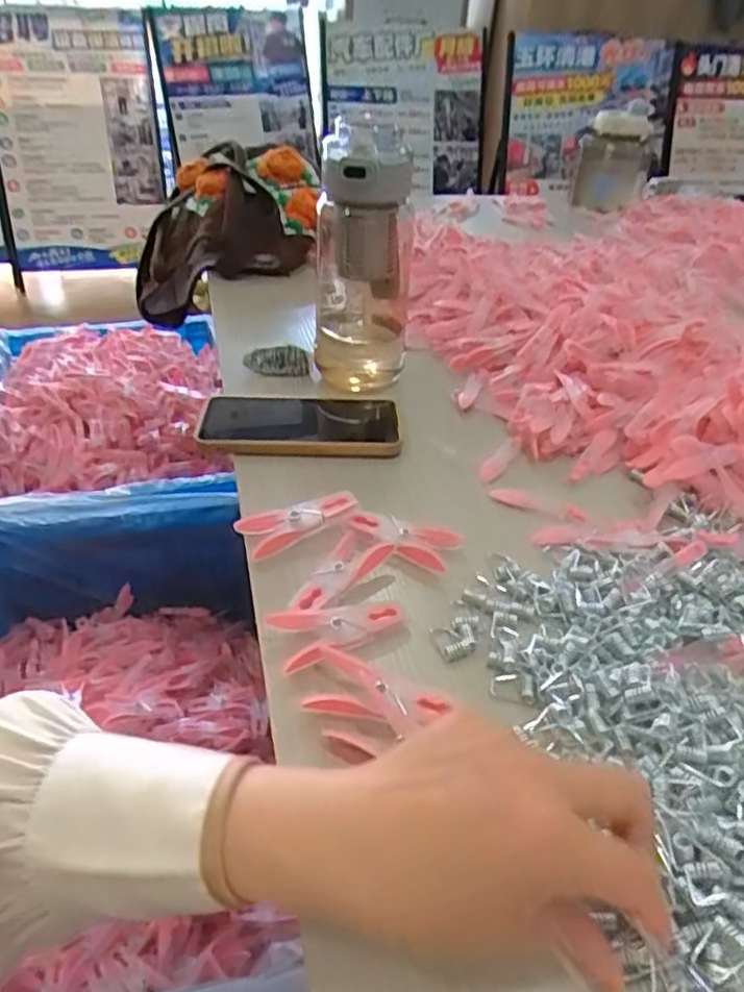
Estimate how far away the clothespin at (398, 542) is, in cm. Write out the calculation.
Opposite edges: (357, 533), (458, 535)
True size ≈ 6.6 cm
Apparent size = √((458 − 357)² + (535 − 533)²) = 101 px
Focal length ≈ 700 px
Distance = focal length × true size / apparent size = 700 × 6.6 / 101 = 45.7 cm
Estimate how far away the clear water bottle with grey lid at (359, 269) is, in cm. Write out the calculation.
Opposite edges: (367, 109), (364, 394)
True size ≈ 23.9 cm
Apparent size = √((367 − 364)² + (394 − 109)²) = 285 px
Distance = focal length × true size / apparent size = 700 × 23.9 / 285 = 58.7 cm
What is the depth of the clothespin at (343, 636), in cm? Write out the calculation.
Opposite edges: (285, 662), (403, 616)
True size ≈ 6.9 cm
Apparent size = √((403 − 285)² + (662 − 616)²) = 127 px
Distance = focal length × true size / apparent size = 700 × 6.9 / 127 = 38.0 cm
